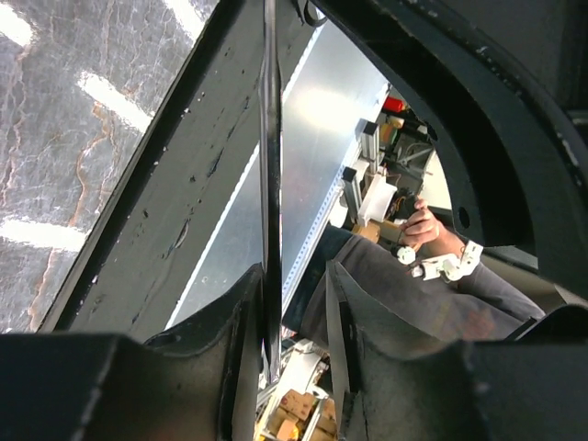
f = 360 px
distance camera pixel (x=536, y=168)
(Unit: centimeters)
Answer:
Its depth is about 7.6 centimetres.
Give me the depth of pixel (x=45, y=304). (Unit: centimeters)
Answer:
It's roughly 21.6 centimetres from the lens.
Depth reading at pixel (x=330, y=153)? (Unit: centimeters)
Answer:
It's roughly 62.2 centimetres from the lens.
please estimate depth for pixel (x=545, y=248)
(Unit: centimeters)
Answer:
Pixel (x=545, y=248) sits about 8.4 centimetres away.
